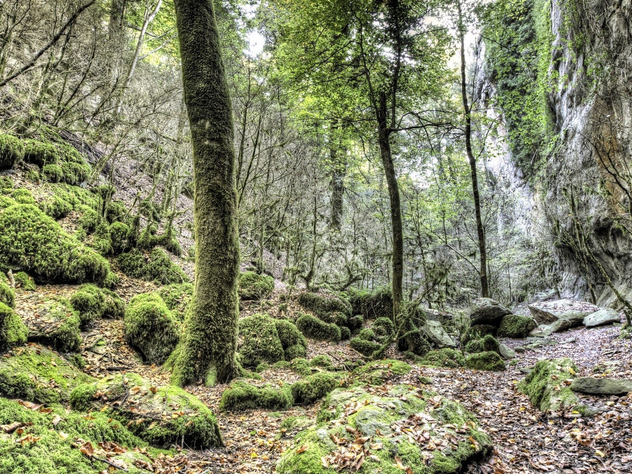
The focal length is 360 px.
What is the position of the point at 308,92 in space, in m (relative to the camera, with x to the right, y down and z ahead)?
(-0.19, -4.90, 12.00)

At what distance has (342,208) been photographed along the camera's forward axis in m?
18.2

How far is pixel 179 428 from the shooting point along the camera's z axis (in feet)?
12.9

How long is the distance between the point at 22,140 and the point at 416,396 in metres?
9.43

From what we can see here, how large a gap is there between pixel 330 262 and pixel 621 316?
994 centimetres

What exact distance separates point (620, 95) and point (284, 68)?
31.0ft

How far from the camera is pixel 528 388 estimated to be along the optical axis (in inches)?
223

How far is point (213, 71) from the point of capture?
6092 millimetres

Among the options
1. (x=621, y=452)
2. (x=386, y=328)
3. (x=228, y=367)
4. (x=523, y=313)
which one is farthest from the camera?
(x=523, y=313)

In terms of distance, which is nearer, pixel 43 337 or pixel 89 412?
pixel 89 412

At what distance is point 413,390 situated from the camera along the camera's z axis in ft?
16.6

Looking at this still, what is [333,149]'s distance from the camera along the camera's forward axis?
14684 mm

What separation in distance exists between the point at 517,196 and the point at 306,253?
1693 centimetres

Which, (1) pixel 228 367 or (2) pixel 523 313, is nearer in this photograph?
(1) pixel 228 367

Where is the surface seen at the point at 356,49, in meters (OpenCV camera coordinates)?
(1.27, -5.57, 10.34)

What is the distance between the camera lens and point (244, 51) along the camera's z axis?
1599cm

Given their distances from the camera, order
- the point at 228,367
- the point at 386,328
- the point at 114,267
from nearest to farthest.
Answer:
the point at 228,367
the point at 114,267
the point at 386,328

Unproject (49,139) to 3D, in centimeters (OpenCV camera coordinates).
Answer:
(-646, -243, 952)

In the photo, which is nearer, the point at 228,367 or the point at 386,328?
the point at 228,367

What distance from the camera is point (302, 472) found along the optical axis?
3267 mm

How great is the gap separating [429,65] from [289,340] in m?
9.24

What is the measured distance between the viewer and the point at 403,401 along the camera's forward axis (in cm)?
454

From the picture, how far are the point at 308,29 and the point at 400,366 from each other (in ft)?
31.5
